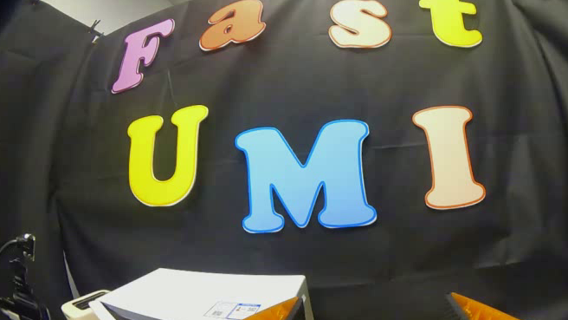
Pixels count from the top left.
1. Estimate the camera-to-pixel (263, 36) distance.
767 millimeters.
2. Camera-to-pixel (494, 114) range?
591 millimeters.
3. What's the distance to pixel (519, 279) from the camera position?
472 millimeters.
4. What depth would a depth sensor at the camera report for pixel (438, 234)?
587 millimeters.
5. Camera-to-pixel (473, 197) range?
576 millimeters.
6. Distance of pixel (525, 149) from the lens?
537 millimeters.
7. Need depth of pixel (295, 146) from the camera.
706 millimeters.
